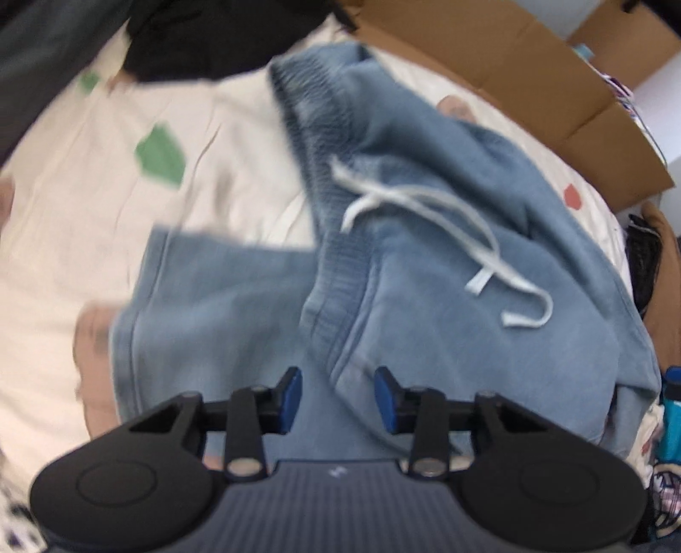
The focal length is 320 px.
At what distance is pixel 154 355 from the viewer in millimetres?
165

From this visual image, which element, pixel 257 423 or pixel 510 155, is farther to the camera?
pixel 510 155

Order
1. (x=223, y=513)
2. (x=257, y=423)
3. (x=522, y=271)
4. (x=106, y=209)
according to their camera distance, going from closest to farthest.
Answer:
(x=223, y=513) → (x=257, y=423) → (x=106, y=209) → (x=522, y=271)

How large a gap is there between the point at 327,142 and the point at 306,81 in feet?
0.200

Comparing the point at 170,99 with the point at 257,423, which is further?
the point at 170,99

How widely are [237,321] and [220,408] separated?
4.57 inches

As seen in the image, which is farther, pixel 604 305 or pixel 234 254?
pixel 604 305

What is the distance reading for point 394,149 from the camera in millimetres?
250

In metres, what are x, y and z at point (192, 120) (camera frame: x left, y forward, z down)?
(0.138, 0.235, -0.169)

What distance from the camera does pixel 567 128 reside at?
0.413m

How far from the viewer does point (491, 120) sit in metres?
0.400

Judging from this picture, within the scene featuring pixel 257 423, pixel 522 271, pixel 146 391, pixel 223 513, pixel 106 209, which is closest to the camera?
pixel 223 513

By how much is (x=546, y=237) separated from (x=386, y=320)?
0.226 m

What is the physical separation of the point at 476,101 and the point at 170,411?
560 millimetres

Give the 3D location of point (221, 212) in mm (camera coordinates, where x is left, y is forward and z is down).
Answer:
(95, 234, -71)

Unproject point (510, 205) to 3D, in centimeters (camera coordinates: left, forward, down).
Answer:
(-17.2, 27.3, -9.6)

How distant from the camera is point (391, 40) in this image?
0.430 m

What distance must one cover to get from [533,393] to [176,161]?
0.363 meters

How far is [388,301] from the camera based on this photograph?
0.676 ft

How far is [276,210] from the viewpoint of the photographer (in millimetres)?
255

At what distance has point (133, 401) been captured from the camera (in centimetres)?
15.6

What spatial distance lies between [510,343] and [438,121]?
20.7 cm

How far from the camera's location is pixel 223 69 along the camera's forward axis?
24.9 cm
